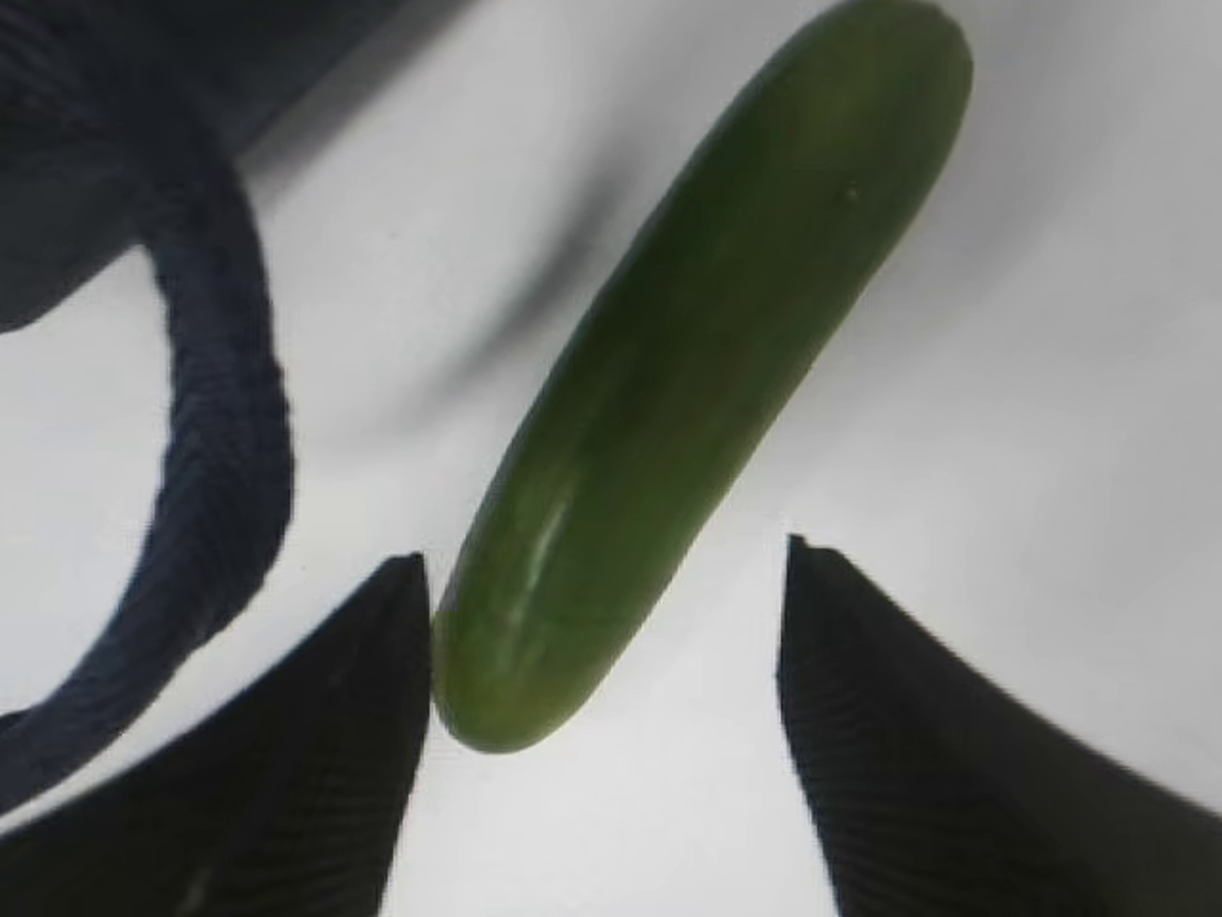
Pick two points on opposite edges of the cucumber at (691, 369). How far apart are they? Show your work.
True span: about 4.2 cm
Endpoints: (594, 304), (770, 422)
Span in the image = sqrt((770 - 594)^2 + (422 - 304)^2) = 212 px
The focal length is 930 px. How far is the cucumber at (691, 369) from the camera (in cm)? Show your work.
Distance = focal length * true span / span in the image = 930 * 4.2 / 212 = 18.4 cm
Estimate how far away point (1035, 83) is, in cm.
19.5
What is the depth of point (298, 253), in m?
0.22
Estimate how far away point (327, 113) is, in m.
0.21
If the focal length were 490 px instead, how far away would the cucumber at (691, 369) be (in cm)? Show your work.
Distance = focal length * true span / span in the image = 490 * 4.2 / 212 = 9.7 cm
